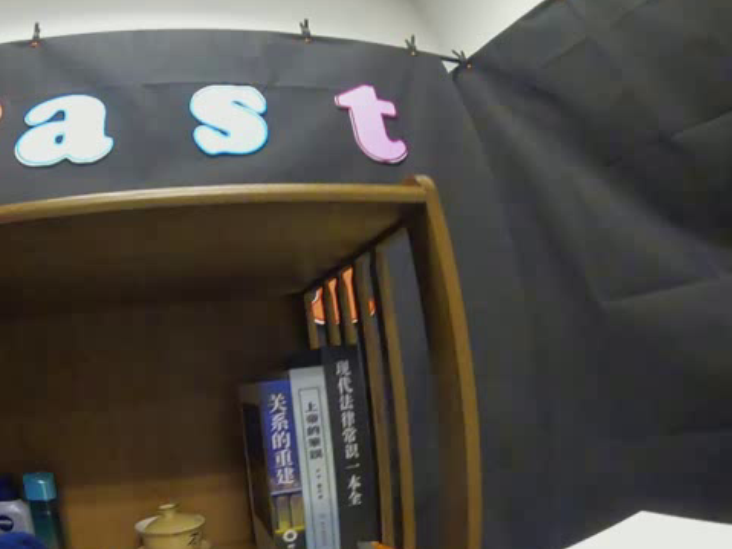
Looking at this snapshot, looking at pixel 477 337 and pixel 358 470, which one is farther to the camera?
pixel 477 337

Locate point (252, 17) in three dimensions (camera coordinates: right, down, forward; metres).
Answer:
(-0.313, -1.057, 1.527)

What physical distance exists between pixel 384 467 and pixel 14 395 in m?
0.504

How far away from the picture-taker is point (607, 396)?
3.909ft

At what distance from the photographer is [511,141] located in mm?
1595

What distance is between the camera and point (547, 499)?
4.127 feet

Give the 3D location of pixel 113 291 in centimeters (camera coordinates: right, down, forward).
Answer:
(-30.1, 1.6, 54.9)

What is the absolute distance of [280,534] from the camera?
0.431 m

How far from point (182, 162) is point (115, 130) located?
19.4 cm

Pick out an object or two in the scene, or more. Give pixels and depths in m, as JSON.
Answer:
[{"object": "small lidded tea cup", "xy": [170, 534], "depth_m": 0.480}, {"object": "dark blue bottle", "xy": [6, 510], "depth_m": 0.437}, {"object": "wooden cabinet", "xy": [97, 430], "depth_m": 0.572}]

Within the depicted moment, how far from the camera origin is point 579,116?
4.460 feet

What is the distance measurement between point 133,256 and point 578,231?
1.242 metres

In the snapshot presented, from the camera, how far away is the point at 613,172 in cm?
125.8

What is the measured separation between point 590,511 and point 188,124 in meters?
1.554

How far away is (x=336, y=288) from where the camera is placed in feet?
2.022

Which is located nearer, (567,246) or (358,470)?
(358,470)

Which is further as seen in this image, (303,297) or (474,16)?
(474,16)

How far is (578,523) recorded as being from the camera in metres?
1.143
